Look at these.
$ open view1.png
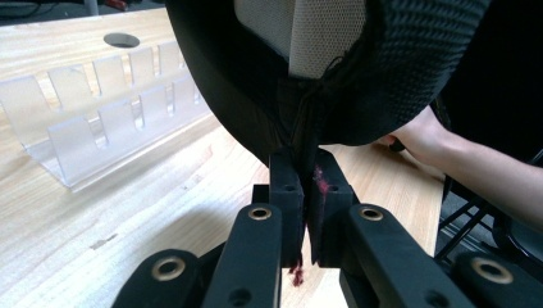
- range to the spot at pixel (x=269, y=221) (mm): 69
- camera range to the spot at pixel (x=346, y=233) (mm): 75
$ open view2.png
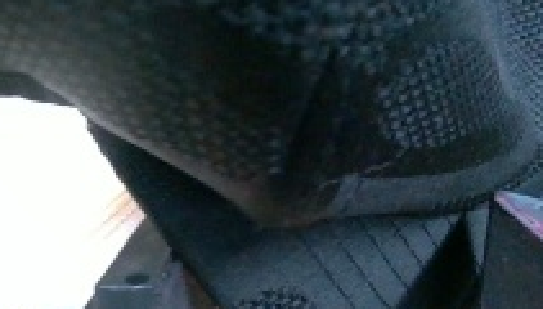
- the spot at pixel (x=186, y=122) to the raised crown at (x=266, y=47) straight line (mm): 16
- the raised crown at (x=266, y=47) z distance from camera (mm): 67
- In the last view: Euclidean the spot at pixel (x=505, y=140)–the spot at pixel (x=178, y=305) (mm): 64
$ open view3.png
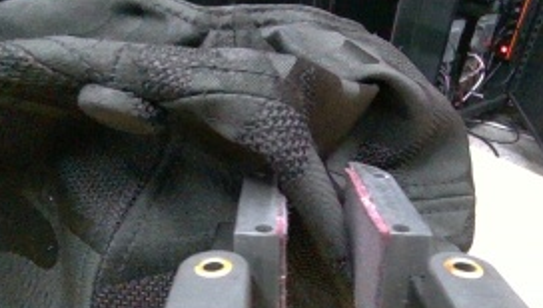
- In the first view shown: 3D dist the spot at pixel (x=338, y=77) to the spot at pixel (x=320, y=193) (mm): 33
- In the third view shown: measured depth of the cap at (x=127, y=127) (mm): 97
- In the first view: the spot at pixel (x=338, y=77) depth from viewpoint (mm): 75
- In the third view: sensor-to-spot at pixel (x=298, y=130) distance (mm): 96
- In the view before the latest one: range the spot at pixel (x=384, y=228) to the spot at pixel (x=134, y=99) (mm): 65
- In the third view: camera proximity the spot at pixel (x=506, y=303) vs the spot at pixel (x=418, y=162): spot at pixel (x=506, y=303)
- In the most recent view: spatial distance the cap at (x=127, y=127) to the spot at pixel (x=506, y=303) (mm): 80
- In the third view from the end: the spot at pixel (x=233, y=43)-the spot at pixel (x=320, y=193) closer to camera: spot at pixel (x=320, y=193)
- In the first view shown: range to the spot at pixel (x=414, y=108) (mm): 84
